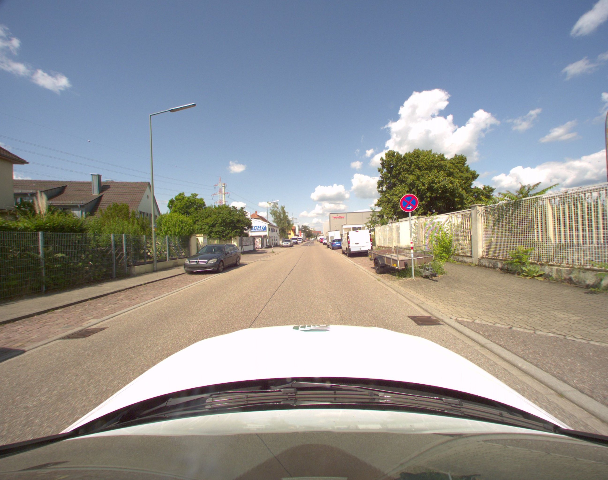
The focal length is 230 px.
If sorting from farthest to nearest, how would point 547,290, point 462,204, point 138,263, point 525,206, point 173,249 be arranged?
point 462,204, point 173,249, point 138,263, point 525,206, point 547,290

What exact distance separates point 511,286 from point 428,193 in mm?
21344

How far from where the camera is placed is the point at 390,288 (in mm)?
7036

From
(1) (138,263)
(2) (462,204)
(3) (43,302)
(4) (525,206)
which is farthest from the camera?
(2) (462,204)

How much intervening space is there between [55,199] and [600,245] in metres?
40.3

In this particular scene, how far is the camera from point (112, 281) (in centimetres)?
916

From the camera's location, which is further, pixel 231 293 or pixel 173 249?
pixel 173 249

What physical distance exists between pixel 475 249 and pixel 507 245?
1.14 meters

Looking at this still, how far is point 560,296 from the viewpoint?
4716 mm

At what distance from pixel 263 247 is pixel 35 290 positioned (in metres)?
32.7

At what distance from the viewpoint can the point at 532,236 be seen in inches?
278

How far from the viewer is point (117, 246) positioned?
10474mm

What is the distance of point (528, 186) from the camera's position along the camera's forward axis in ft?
22.8

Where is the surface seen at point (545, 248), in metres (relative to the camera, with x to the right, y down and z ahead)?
(6.71, 0.27, 6.44)

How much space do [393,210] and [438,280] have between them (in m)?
21.2

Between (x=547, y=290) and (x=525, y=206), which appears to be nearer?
(x=547, y=290)

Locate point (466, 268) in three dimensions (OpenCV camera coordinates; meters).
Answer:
(5.86, 1.09, 8.42)

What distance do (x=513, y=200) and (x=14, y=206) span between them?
88.0ft

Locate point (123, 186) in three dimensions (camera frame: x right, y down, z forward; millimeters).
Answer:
(-23510, -6504, 28981)

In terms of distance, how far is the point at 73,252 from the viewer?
874cm

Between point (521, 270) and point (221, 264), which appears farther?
point (221, 264)

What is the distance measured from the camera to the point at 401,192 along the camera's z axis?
26414 millimetres

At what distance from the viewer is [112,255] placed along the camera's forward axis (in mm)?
9843
